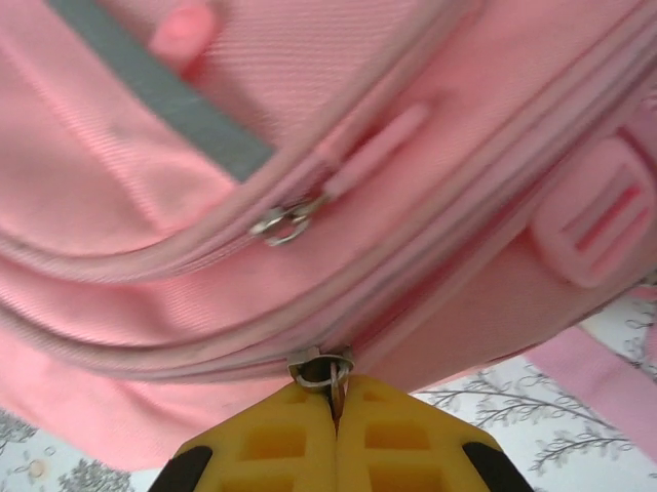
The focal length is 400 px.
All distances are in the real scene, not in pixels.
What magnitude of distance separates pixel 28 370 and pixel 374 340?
93mm

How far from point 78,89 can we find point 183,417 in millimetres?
82

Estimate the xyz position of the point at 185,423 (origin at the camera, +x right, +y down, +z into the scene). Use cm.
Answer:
(-3.8, 4.7, 10.4)

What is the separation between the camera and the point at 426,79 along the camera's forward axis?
8.1 cm

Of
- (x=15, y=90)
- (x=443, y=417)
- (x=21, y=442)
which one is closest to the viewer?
(x=443, y=417)

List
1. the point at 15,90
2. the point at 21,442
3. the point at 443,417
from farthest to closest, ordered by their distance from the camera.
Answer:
the point at 21,442 > the point at 15,90 > the point at 443,417

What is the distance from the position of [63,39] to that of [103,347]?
0.232ft

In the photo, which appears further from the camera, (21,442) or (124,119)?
(21,442)

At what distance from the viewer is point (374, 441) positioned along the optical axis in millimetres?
71

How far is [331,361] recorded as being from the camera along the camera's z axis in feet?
0.279

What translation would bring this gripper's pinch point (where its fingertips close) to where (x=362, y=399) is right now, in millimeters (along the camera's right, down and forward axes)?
(5, -5, -13)

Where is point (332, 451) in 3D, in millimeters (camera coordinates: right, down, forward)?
(0, 32, 61)

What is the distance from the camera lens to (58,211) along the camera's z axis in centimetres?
8.4

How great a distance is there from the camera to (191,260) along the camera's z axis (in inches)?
3.17

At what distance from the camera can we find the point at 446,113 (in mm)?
79

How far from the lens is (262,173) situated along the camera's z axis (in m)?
0.077

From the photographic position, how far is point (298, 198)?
80 millimetres

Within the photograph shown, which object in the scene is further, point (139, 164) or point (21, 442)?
point (21, 442)

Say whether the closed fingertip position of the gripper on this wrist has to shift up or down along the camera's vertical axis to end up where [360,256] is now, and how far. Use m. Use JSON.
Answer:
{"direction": "up", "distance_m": 0.033}

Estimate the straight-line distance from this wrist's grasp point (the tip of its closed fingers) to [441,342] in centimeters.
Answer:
3.0

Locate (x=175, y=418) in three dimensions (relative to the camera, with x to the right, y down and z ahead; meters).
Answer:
(-0.041, 0.045, 0.103)

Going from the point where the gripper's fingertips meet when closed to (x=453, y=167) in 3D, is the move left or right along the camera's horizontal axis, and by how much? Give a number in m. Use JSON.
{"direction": "right", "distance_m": 0.022}

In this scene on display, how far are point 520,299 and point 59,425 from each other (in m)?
0.132

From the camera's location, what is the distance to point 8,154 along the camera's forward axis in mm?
90

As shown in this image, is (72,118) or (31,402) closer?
(72,118)

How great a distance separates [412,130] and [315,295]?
0.038 m

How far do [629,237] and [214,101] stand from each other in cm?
10.3
